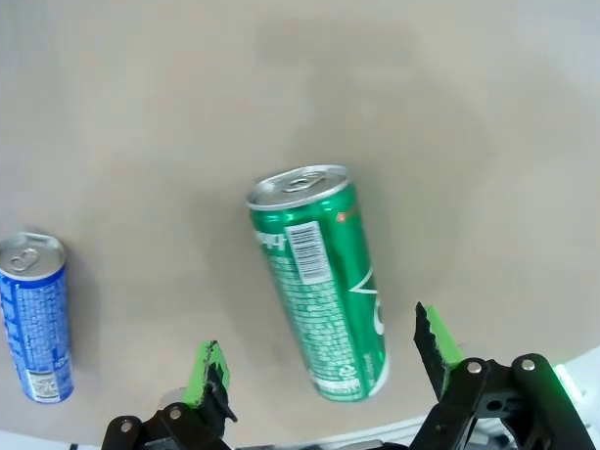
Can you tell me which is farther away, the point at [223, 156] or the point at [266, 25]?
Answer:
point at [223, 156]
Can you tell me which is farther away, the point at [158, 400] or the point at [485, 277]?
Answer:
point at [158, 400]
Can you tell me which is farther away, the point at [557, 7] or the point at [4, 317]?
Answer:
point at [4, 317]
Estimate the distance from the camera to the point at [336, 270]. Use cm.
Answer:
15.6
Roughly how far is the point at [223, 156] from the point at [158, 400] in the actual scene, in cm?
Answer:
22.2
Compute the norm of the vector from the point at [485, 277] to the point at [4, 317]. Use cm.
Answer:
33.5
